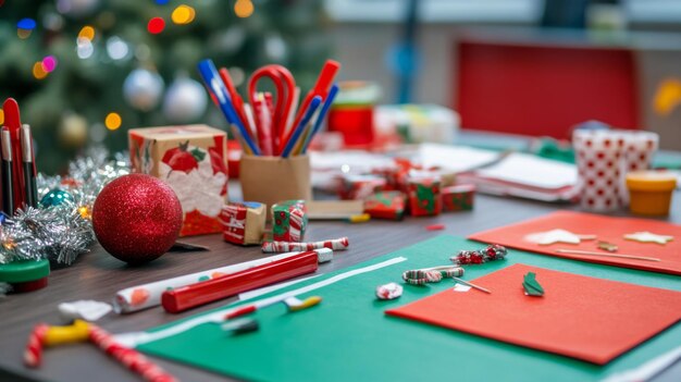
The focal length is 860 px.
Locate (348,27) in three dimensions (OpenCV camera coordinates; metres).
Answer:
(0.05, -0.92, 4.85)

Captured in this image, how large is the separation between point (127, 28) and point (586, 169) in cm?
175

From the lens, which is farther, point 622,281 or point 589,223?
point 589,223

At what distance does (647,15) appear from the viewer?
3623mm

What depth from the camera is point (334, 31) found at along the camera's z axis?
4742 mm

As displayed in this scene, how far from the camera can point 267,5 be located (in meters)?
3.34

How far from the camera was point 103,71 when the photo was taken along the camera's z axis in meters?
2.68

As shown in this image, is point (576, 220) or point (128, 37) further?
point (128, 37)

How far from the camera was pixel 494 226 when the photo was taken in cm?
131

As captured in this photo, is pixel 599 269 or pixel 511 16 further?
pixel 511 16

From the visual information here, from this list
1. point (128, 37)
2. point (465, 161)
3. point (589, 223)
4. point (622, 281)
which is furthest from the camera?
point (128, 37)

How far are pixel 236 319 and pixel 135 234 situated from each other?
229mm

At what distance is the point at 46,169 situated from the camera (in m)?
2.72

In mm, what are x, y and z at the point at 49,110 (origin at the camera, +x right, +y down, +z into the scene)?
(-875, -242, 2594)

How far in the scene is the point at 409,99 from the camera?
14.1 ft

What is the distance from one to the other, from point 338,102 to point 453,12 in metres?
2.66

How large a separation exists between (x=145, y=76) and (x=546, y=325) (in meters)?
1.93

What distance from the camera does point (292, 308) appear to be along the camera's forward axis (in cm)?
89

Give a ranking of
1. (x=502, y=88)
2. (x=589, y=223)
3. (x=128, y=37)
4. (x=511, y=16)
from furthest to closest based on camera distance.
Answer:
(x=511, y=16) → (x=502, y=88) → (x=128, y=37) → (x=589, y=223)

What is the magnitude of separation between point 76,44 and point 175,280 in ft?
6.18

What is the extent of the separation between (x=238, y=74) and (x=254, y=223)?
2.11 m

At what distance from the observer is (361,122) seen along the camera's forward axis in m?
1.96

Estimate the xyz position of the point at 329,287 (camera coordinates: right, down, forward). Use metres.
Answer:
(-0.01, 0.11, 0.97)
